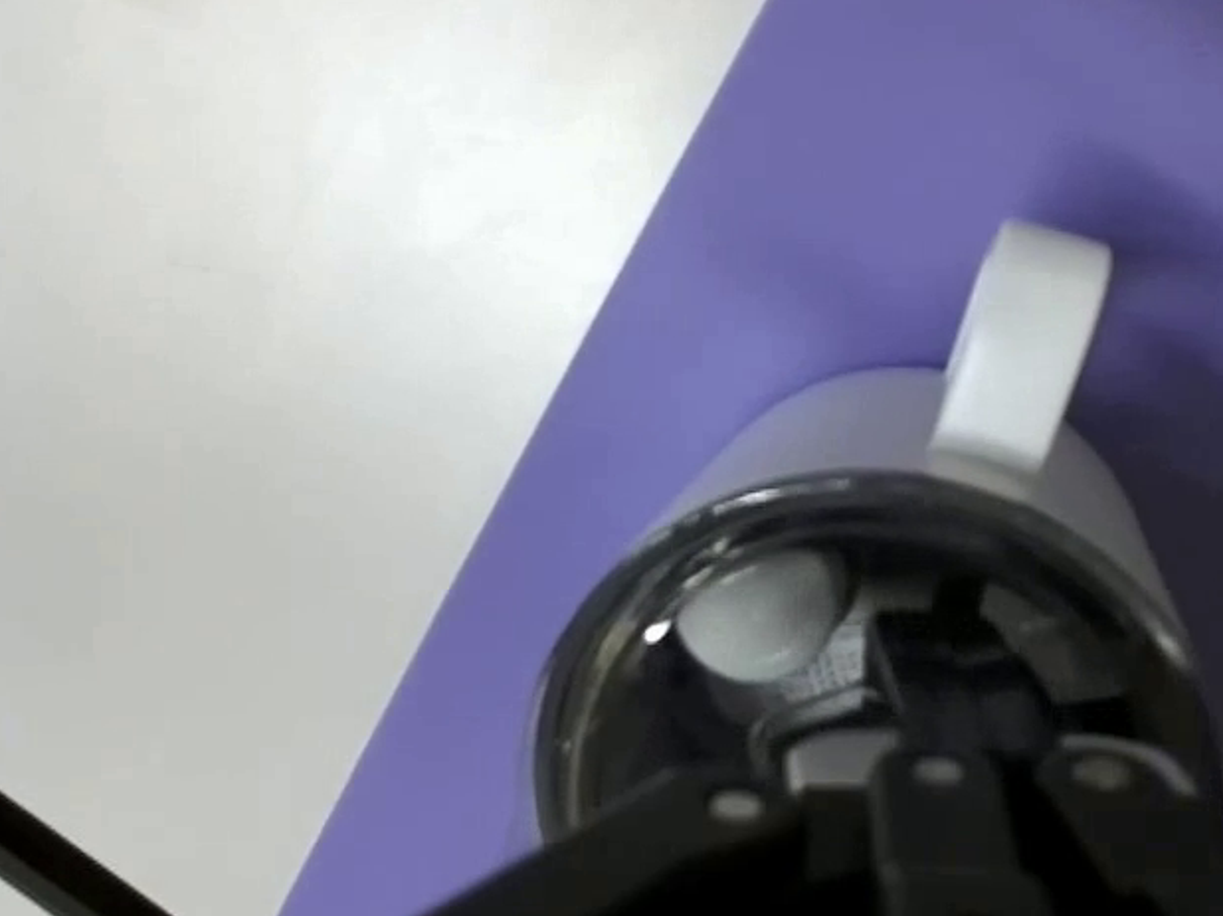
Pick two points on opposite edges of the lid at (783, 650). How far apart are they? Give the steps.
Actual span ~ 7.5 cm
Edge pixels: (549, 662), (1176, 630)
Span in the image = sqrt((1176 - 549)**2 + (662 - 630)**2) = 628 px
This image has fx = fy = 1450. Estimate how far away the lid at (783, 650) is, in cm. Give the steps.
Distance = focal length * actual span / span in the image = 1450 * 7.5 / 628 = 17.3 cm
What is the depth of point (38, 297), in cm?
29.2
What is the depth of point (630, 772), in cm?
18.7
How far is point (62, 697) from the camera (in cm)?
31.6
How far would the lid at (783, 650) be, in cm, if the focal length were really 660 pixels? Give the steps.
Distance = focal length * actual span / span in the image = 660 * 7.5 / 628 = 7.9 cm
